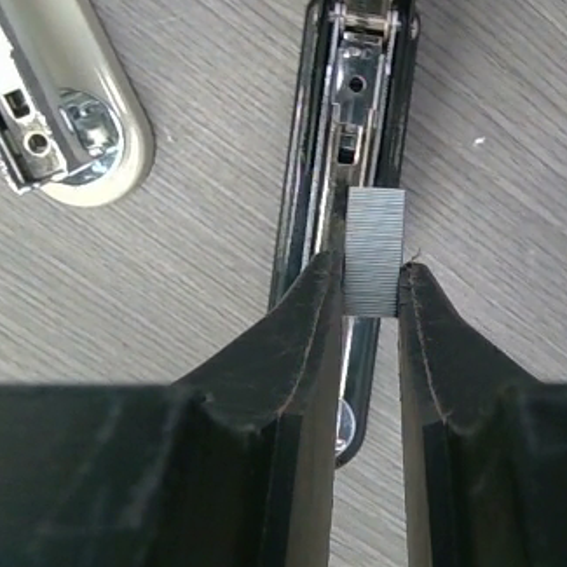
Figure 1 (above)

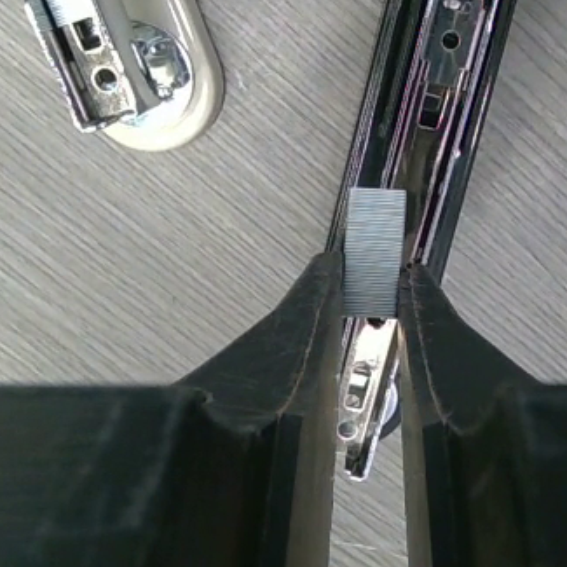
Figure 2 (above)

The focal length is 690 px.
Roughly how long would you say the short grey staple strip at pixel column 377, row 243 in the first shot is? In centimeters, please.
2.8
